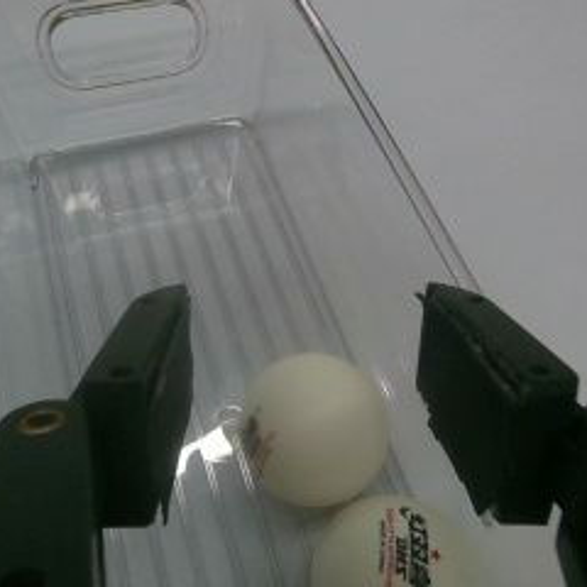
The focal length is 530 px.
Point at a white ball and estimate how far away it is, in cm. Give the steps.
Pixel: (314, 421)
Opposite edges: (315, 353), (315, 505)
Span in the image = 505 - 353 = 152 px
Actual span: about 3.9 cm
Depth = focal length * actual span / span in the image = 530 * 3.9 / 152 = 13.6 cm
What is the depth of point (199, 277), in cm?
19.1
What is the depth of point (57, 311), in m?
0.182
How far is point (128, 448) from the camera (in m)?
0.075
